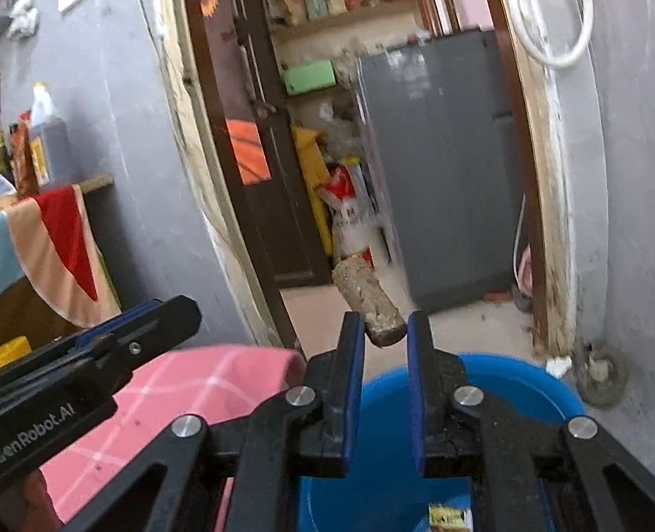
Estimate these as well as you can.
farther of the surface at (379, 262) and the surface at (379, 517): the surface at (379, 262)
camera-to-surface at (269, 425) distance: 74 mm
depth of the surface at (510, 171): 992 mm
the surface at (303, 328) depth: 1395 mm
